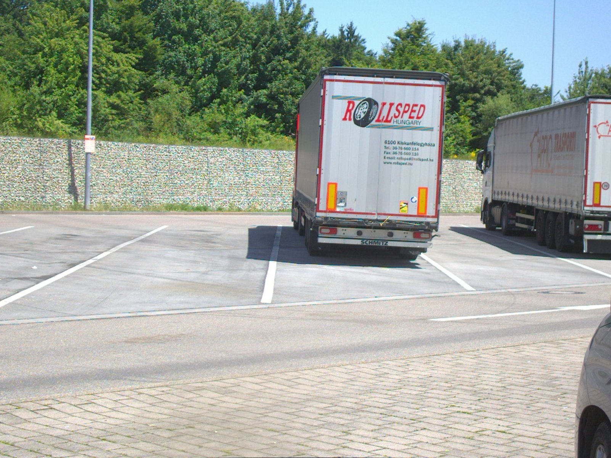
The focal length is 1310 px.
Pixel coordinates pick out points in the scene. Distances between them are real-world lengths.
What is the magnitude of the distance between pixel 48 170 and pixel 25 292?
94.9 ft

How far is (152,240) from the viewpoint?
32189 millimetres

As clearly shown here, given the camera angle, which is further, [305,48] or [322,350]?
[305,48]

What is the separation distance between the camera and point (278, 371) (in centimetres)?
1125

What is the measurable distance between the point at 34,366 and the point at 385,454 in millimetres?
5003

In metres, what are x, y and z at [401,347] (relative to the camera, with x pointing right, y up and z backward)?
(0.96, -1.18, -13.09)

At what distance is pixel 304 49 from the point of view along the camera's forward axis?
6115cm

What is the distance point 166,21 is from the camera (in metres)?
57.7

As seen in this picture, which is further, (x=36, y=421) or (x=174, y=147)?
(x=174, y=147)

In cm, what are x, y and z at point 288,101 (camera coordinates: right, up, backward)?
(-75, 578, -5956)

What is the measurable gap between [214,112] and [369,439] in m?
49.8

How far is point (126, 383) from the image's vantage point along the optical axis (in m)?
10.4

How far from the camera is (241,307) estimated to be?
1837cm

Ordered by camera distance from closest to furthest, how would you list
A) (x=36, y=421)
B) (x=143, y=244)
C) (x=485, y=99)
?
1. (x=36, y=421)
2. (x=143, y=244)
3. (x=485, y=99)

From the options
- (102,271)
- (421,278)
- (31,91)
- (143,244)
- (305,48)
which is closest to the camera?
(102,271)

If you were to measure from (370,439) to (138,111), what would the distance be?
46.8m

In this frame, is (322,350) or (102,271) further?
(102,271)

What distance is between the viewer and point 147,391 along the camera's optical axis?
899 centimetres

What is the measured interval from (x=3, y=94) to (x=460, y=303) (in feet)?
107

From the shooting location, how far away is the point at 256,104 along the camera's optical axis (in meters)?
58.4

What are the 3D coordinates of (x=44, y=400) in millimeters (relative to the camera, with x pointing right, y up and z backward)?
(-1874, -1227, -9381)

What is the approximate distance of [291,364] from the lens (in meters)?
11.7

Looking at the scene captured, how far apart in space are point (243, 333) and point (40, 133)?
35.9 m
